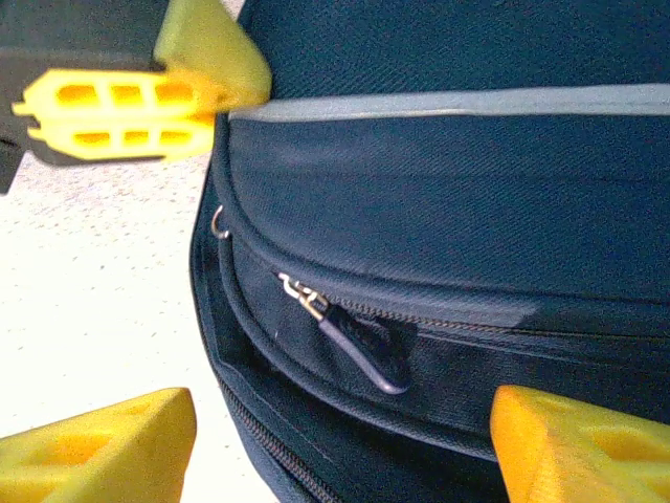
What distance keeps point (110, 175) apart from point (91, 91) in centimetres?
25.0

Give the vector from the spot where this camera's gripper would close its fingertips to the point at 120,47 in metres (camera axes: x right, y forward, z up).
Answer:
(-0.052, 0.001, 0.083)

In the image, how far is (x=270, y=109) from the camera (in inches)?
4.88

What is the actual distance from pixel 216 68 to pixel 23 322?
26.8 cm

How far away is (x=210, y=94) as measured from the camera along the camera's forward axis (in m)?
0.113

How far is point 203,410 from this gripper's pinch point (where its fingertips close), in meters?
0.158

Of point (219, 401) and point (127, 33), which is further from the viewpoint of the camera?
point (219, 401)

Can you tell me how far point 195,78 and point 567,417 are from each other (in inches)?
4.45

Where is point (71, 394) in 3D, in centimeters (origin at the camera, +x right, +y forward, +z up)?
(-16.1, 24.7, -8.5)

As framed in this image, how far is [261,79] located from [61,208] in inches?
10.86

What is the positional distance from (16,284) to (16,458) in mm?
298

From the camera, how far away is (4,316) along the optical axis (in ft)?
0.935

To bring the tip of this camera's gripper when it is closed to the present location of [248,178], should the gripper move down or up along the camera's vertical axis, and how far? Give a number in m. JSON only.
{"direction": "up", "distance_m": 0.058}

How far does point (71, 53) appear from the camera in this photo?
9.0 centimetres

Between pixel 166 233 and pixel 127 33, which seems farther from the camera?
pixel 166 233

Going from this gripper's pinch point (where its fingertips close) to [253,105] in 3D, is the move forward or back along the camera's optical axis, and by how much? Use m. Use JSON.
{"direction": "forward", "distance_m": 0.031}

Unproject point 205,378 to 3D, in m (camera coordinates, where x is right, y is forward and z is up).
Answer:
(-0.074, 0.231, -0.070)

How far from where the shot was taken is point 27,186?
339mm

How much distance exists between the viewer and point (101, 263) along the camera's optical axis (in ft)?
0.941

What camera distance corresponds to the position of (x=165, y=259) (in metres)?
0.275

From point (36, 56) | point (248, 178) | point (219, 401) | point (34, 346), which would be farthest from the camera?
point (34, 346)

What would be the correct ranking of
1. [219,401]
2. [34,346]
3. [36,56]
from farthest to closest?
1. [34,346]
2. [219,401]
3. [36,56]

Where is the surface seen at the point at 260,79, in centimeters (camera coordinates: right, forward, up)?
(-2.3, 12.4, 5.4)

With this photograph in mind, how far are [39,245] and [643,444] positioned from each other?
0.369 meters

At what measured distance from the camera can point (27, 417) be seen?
0.812 feet

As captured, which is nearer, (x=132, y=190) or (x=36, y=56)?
(x=36, y=56)

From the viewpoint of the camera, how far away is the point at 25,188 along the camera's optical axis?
339mm
